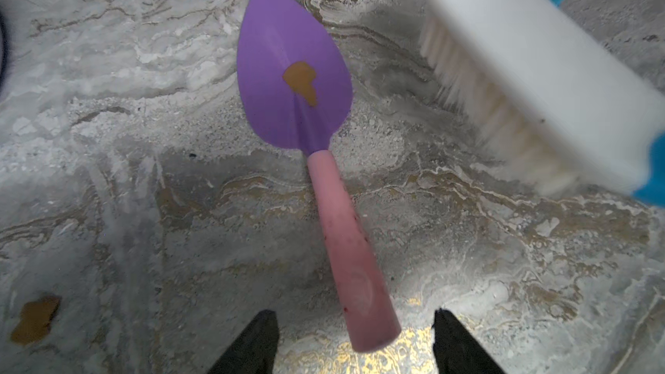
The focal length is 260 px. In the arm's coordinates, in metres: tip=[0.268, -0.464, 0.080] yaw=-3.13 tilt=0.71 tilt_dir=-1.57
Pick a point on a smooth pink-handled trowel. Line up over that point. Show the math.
Smooth pink-handled trowel: pixel (318, 162)
Where the gripper would land: (358, 309)
Gap right in the picture ≈ -0.023 m
Gap up in the picture ≈ 0.073 m
Picture right, in the arm's axes = (cos(yaw), sin(yaw)) = (cos(-3.13), sin(-3.13)) = (-1.000, -0.012)
Picture up, in the arm's axes = (-sin(yaw), cos(yaw)) = (0.012, -1.000)
Move = gap right · picture right + gap up · picture up = -0.023 · (-1.000, -0.012) + 0.073 · (0.012, -1.000) = (0.024, -0.073) m
Target = tip + move = (0.268, -0.464) + (0.024, -0.073) = (0.292, -0.537) m
Distance to move = √(0.024² + (-0.073)²) = 0.077 m
Lined up to begin with (within 0.02 m)? 0.077 ≥ 0.02, so no
